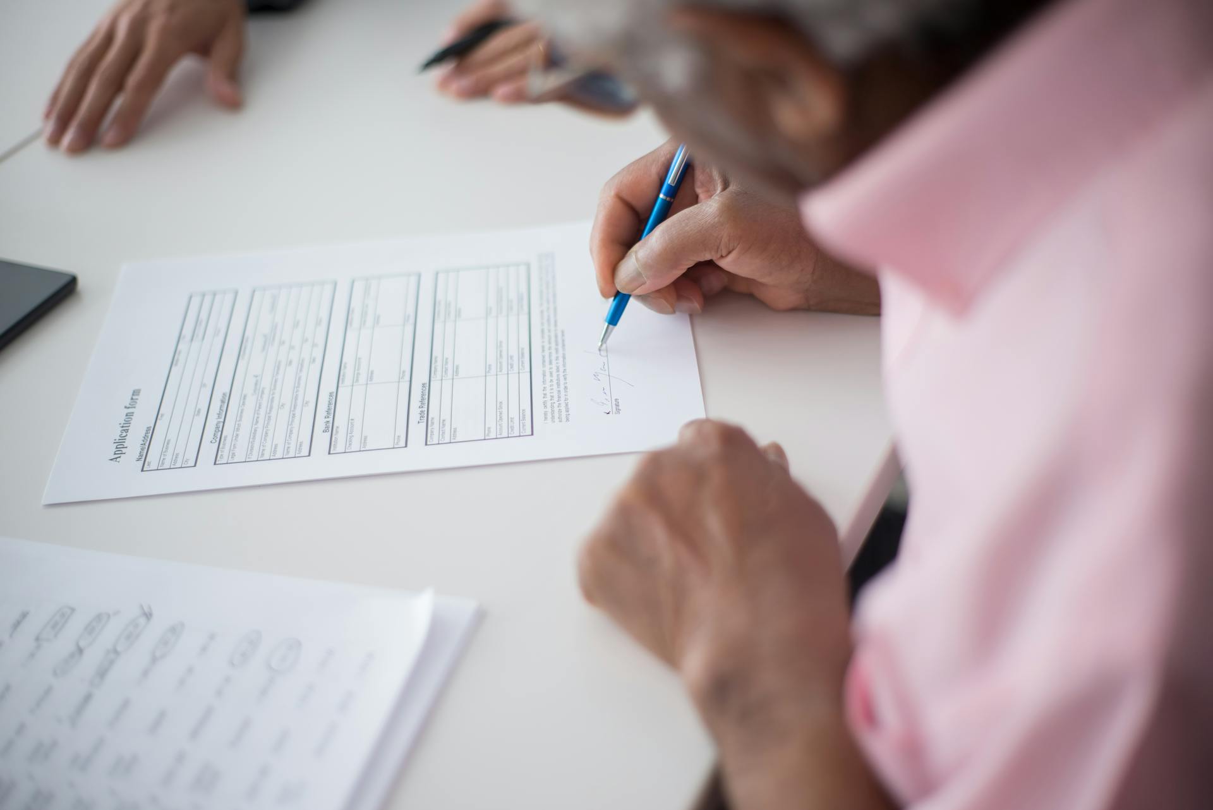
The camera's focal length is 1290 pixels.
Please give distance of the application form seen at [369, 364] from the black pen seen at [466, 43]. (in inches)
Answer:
10
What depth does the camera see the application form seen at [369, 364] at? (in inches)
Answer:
24
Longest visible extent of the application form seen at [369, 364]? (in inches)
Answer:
11
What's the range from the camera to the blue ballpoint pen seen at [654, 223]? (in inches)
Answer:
25
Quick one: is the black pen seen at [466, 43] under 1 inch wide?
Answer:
Yep
